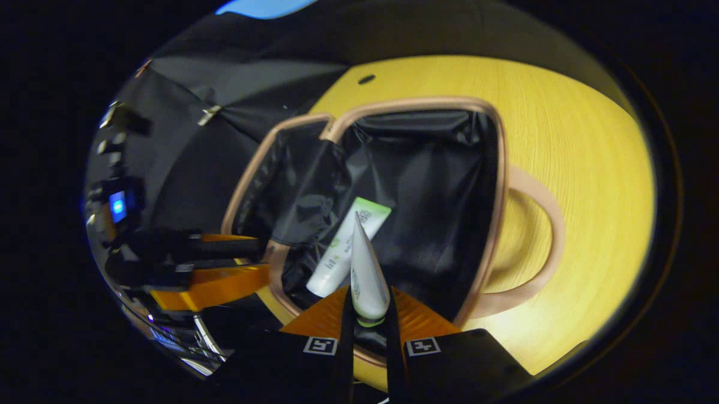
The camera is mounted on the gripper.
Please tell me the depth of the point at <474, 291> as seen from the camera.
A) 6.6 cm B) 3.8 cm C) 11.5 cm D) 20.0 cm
C) 11.5 cm
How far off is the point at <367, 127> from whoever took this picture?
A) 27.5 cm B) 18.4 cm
A) 27.5 cm
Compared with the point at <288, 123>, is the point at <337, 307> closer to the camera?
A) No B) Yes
B) Yes
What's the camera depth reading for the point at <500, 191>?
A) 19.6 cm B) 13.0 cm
B) 13.0 cm
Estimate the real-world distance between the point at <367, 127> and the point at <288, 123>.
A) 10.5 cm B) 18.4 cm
B) 18.4 cm
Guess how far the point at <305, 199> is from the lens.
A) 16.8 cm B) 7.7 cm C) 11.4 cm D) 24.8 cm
D) 24.8 cm
